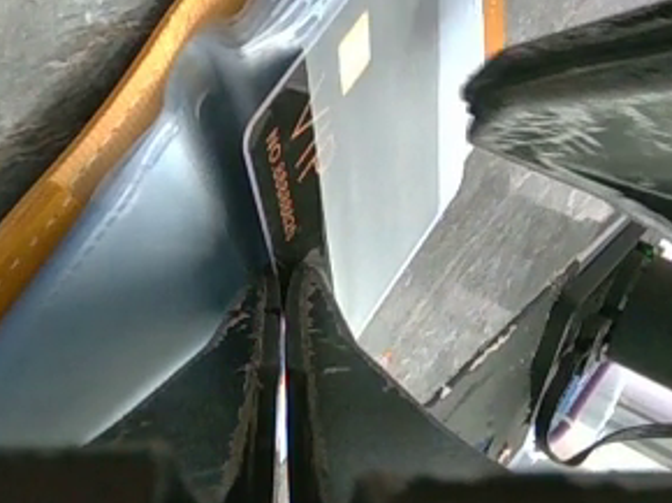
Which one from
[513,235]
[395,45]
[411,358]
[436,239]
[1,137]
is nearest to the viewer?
[1,137]

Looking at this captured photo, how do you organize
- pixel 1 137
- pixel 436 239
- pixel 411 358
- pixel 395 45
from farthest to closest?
1. pixel 411 358
2. pixel 436 239
3. pixel 395 45
4. pixel 1 137

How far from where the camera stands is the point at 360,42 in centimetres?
13.5

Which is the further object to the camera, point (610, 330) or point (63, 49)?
point (610, 330)

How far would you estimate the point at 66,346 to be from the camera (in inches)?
4.39

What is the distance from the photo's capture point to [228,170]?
125mm

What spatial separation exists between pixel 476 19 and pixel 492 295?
154mm

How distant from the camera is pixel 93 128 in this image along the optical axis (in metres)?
0.104

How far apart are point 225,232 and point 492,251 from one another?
0.174 m

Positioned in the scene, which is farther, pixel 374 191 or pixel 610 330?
pixel 610 330

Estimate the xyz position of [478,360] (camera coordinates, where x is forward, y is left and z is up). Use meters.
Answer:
(0.337, -0.051, -0.039)

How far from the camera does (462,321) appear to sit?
29.6 cm

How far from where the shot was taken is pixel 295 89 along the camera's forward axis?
123mm

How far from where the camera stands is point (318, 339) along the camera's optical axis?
110mm

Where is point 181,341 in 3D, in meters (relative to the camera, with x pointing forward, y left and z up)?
(0.133, 0.022, -0.013)

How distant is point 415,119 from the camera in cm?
16.7

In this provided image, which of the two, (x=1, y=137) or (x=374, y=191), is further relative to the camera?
(x=374, y=191)

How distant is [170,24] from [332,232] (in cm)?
5.4

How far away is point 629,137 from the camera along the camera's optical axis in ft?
0.495

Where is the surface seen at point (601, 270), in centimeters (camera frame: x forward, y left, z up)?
(44.5, -12.7, -0.8)

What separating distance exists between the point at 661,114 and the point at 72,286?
0.312ft

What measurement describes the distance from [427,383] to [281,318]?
0.173 m

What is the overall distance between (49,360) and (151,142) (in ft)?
0.096
